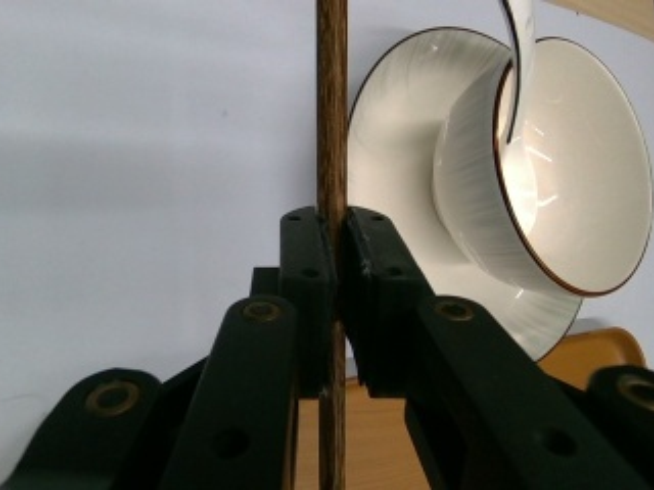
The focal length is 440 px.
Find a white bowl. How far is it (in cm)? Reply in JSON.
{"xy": [544, 197], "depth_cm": 23.6}
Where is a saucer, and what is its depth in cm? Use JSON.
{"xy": [430, 66], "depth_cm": 23.6}
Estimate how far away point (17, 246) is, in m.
0.156
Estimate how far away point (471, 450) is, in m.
0.056
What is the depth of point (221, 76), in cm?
20.1
